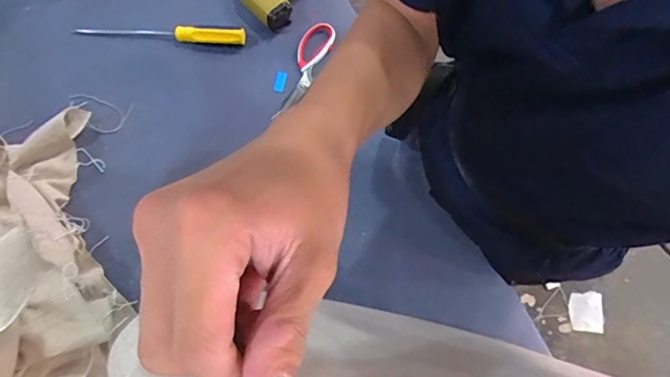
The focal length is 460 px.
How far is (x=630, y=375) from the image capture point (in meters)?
1.361

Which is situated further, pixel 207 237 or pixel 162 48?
pixel 162 48

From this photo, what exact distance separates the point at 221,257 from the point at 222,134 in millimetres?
598

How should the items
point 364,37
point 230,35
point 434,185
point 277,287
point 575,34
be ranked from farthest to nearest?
point 230,35
point 434,185
point 364,37
point 575,34
point 277,287

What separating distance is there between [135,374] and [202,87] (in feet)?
1.834

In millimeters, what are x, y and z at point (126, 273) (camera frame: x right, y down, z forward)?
(-308, 126, 674)

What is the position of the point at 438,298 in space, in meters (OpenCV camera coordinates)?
(0.147, 0.156, 0.653)

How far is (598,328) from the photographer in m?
1.390

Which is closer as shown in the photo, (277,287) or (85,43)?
(277,287)

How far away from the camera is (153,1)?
798 millimetres

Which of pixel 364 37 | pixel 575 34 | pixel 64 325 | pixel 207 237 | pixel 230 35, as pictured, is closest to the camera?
pixel 207 237

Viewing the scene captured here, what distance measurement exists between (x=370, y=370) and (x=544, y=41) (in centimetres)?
22.7

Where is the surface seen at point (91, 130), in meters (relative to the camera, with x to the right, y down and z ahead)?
(-0.387, -0.091, 0.722)

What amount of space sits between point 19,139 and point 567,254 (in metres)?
0.808

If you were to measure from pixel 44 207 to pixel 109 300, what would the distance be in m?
0.185

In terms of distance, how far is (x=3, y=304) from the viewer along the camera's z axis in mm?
370

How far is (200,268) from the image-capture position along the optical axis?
14.6 centimetres

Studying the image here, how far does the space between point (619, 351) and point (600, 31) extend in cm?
145.3

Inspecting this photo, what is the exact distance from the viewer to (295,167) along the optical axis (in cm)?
18.7

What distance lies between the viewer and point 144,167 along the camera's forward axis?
0.708 meters

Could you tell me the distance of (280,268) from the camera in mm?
173

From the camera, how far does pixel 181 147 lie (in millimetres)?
717

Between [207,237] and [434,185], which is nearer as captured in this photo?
[207,237]
